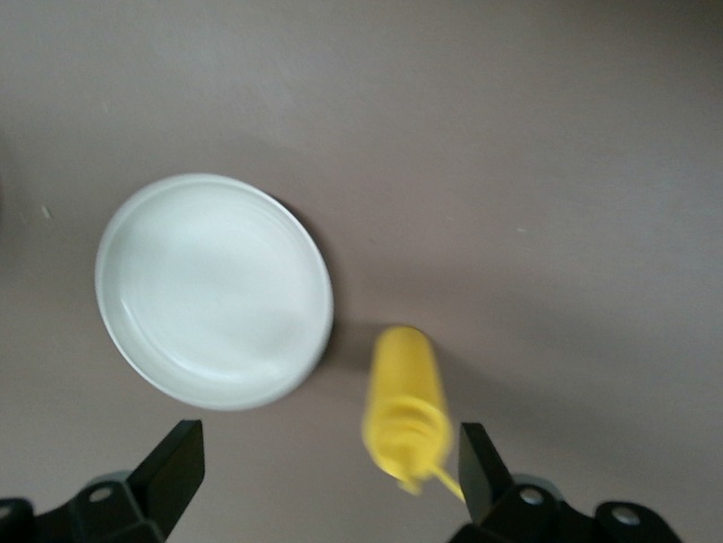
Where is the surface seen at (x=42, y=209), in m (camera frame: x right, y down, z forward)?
(-0.283, -0.056, 0.381)

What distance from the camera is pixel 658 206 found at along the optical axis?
346mm

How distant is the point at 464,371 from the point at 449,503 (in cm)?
13.7

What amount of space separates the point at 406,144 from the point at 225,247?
6.80 inches

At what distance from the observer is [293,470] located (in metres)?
0.418

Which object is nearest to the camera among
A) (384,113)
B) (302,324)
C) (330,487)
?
(384,113)

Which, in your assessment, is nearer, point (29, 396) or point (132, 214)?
point (132, 214)

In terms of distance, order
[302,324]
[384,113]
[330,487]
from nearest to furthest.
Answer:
1. [384,113]
2. [302,324]
3. [330,487]

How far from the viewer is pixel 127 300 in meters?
0.375

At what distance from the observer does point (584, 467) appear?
0.397 metres

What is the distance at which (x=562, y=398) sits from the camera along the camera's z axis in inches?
15.13

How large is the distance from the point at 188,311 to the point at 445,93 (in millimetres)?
283

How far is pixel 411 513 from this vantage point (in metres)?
0.420

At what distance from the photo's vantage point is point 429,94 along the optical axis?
34.1cm

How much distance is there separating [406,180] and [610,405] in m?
0.267

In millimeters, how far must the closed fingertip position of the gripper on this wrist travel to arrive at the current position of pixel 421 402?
95

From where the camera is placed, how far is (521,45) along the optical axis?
1.081 ft

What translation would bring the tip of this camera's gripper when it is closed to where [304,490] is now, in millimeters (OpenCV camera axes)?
(-47, 151, 259)

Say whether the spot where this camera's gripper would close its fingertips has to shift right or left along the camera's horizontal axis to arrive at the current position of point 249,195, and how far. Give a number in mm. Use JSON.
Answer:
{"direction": "left", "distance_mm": 79}

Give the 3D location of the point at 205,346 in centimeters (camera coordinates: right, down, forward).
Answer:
(-14.3, 6.6, 39.0)

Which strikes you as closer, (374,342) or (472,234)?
(472,234)

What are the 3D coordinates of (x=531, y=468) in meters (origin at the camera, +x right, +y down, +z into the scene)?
(0.154, 0.181, 0.401)

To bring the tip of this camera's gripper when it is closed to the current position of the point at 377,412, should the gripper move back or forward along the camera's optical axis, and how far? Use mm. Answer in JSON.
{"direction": "forward", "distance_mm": 95}

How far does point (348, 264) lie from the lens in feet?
1.224

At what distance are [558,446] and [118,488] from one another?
38.6 cm

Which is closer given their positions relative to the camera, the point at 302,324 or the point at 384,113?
the point at 384,113

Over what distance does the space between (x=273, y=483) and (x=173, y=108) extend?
35.3 centimetres
